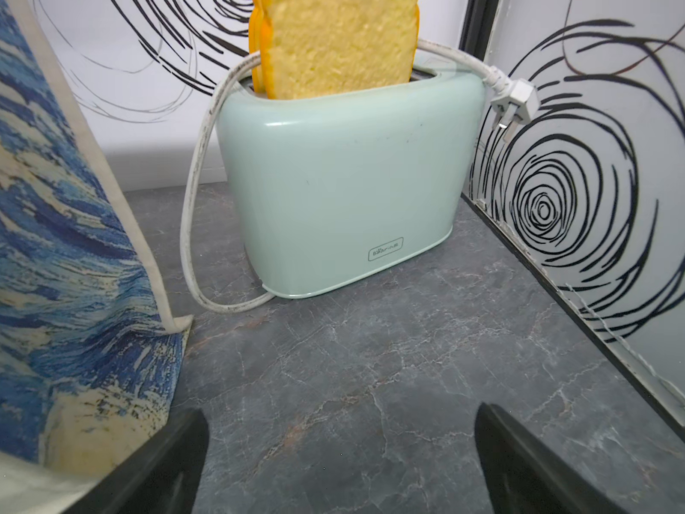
What is the current distance between the fingertips and the pale green toaster? I need it in mm. Leave out the unit.
152
